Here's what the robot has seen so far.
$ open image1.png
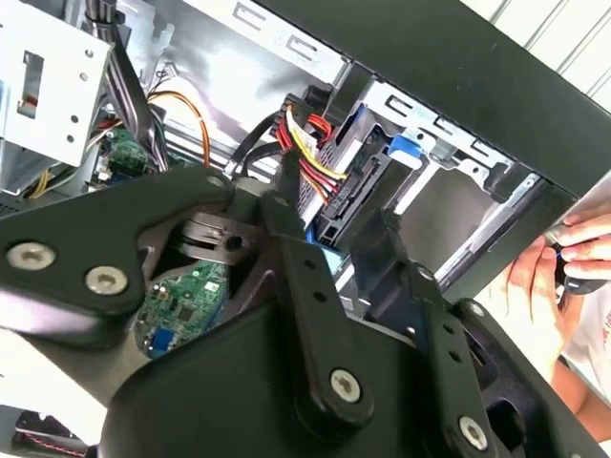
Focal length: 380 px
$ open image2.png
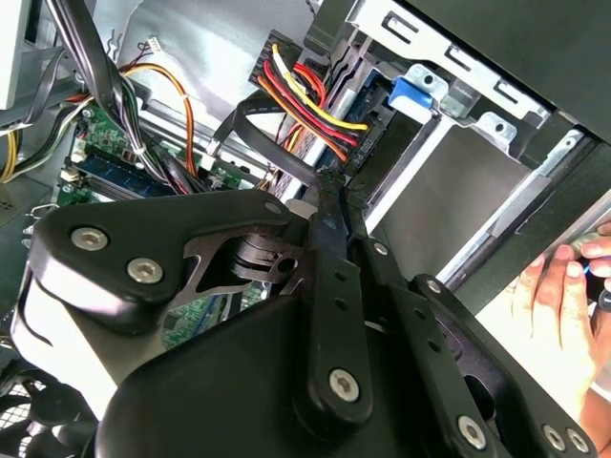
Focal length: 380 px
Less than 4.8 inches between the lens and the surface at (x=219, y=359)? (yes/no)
Yes.
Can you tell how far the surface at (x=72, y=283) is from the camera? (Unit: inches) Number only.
2.6
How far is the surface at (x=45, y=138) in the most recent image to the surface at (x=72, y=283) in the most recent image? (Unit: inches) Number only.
11.9
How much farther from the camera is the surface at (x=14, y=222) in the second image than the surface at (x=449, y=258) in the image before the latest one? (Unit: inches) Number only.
3.1
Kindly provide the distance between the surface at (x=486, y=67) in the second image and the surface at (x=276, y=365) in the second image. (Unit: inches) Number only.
4.7
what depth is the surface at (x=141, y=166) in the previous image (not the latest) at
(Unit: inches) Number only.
13.2
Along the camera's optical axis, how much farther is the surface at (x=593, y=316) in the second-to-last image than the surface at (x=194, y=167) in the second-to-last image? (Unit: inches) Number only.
18.9
